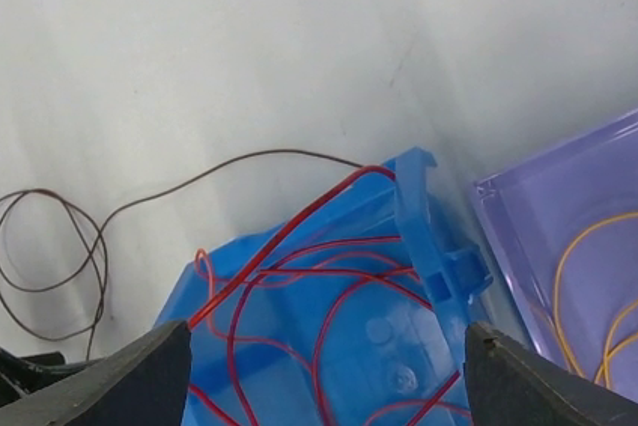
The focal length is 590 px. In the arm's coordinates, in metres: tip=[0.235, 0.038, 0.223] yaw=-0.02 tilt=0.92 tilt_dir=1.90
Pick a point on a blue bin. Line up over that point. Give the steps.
Blue bin: at (391, 349)
Spot straight below the gripper: (424, 296)
Offset right in the image ≈ -0.050 m
Offset up in the image ≈ -0.044 m
Image right, in the arm's axes = (cos(yaw), sin(yaw)) = (cos(-0.02), sin(-0.02)) = (1.000, -0.020)
Image up, in the arm's axes = (-sin(yaw), cos(yaw)) = (0.020, 1.000)
Move = offset right × image right + offset up × image up = -0.050 × (1.000, -0.020) + (-0.044) × (0.020, 1.000) = (-0.051, -0.043) m
New position = tip + move = (0.235, 0.038) + (-0.051, -0.043) = (0.184, -0.005) m
Length of the move = √((-0.051)² + (-0.043)²) = 0.067 m
Lined up before moving (within 0.02 m)? 0.067 ≥ 0.02, so no
